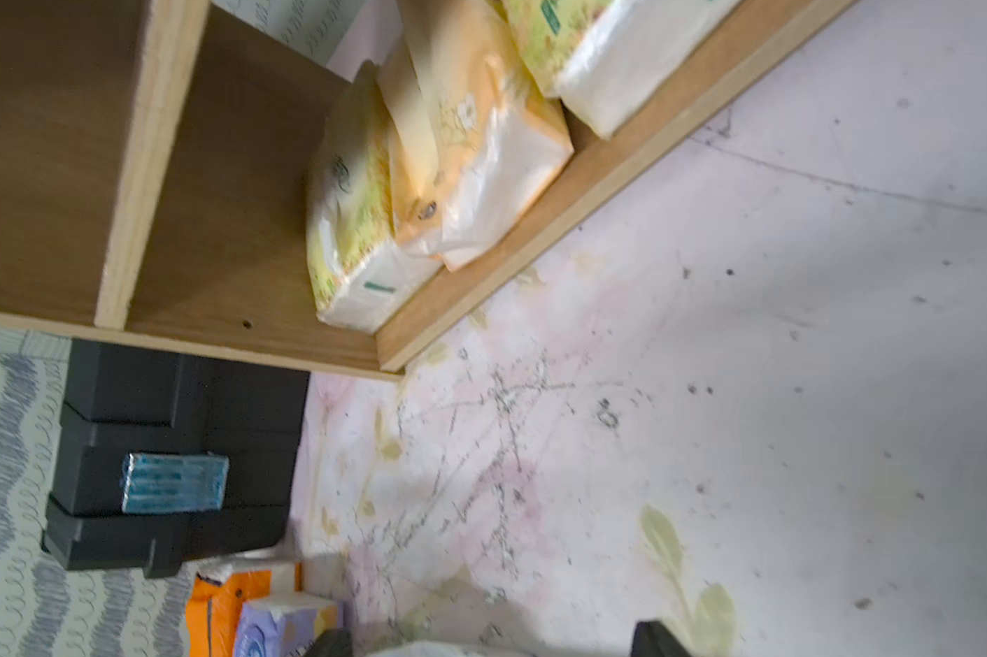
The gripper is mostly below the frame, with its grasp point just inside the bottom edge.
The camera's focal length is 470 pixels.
The sideways correction needed to align the end effector with the peach-yellow pack located at (482, 145) is 0.4 centimetres to the left.
The sideways correction needed to align the end effector with the orange pack located at (216, 600) is 22.7 centimetres to the left.
The gripper's remaining advance to be level with the peach-yellow pack located at (482, 145) is 14.4 centimetres.
The axial distance from the jaws to the orange pack located at (216, 600) is 20.9 centimetres.
